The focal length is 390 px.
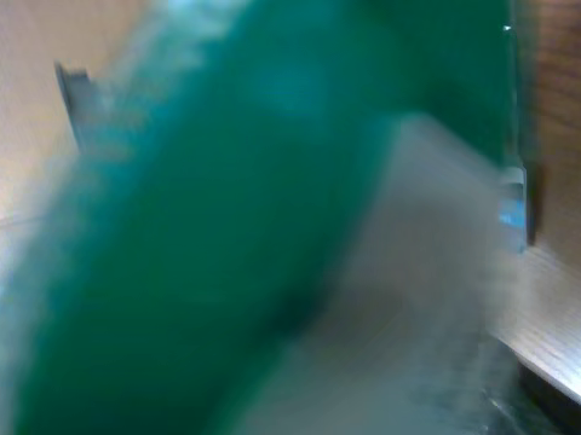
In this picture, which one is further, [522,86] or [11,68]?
[11,68]

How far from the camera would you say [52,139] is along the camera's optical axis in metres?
0.782

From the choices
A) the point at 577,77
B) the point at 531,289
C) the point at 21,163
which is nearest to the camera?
the point at 577,77

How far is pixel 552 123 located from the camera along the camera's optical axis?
22.4 centimetres

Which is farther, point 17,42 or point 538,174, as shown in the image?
point 17,42

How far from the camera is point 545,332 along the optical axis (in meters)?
0.273

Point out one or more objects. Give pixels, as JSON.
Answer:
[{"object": "green glossy plastic pouch", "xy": [239, 218]}]

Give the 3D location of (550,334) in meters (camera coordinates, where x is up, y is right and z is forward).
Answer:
(-0.084, 0.188, 0.269)

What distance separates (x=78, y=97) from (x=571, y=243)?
0.479 m

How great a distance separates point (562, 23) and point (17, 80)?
0.826 m

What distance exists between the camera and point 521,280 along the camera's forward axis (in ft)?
0.915

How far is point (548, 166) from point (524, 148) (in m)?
0.020

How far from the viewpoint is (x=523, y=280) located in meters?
0.278

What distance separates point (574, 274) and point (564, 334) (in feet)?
0.158

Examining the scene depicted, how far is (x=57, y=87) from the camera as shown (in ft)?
2.459

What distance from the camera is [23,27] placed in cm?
69.7

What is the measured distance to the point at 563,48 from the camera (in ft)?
0.677

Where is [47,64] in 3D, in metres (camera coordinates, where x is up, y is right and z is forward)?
(0.275, -0.433, 0.731)
